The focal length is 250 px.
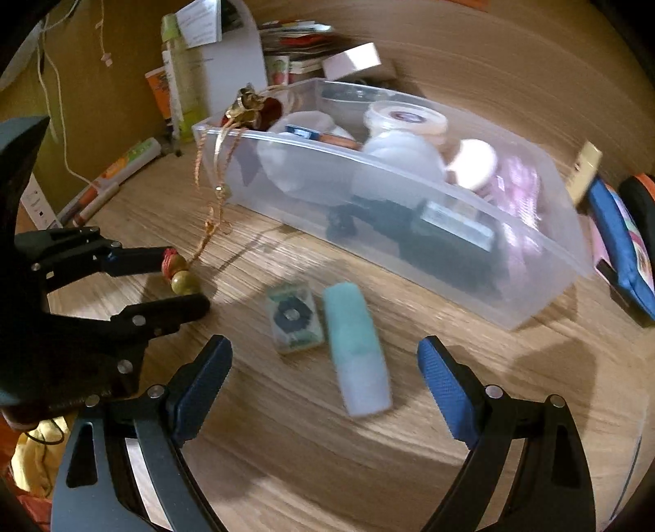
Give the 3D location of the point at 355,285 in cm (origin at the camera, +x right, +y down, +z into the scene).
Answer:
(1.8, 0.8, 14.0)

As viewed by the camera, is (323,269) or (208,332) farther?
(323,269)

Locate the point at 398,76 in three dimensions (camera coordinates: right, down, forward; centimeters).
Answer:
(10.2, -26.6, 25.7)

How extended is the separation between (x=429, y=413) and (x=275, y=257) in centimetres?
13.3

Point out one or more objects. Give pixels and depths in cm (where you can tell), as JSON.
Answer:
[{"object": "pale teal block", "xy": [356, 348], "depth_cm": 11.6}, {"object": "wooden desk", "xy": [311, 458], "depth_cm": 9.5}, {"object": "clear plastic bin", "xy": [532, 287]}, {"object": "blue pouch", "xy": [618, 242]}, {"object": "small flat packet", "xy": [295, 323], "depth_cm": 12.5}]

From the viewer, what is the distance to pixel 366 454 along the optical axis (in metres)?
0.096

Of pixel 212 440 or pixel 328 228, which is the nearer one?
pixel 212 440

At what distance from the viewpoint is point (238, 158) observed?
14.9 cm

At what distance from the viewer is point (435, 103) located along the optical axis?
17.7 centimetres

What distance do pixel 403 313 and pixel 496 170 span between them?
12.0 cm

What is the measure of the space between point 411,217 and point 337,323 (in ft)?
0.209

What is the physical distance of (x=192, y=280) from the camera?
14.3cm

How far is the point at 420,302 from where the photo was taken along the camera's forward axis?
0.145m

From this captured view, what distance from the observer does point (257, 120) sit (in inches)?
5.96

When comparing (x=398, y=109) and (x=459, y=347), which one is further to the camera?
(x=398, y=109)

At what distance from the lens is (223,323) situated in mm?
139

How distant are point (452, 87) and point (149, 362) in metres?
0.419

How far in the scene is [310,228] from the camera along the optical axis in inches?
6.78
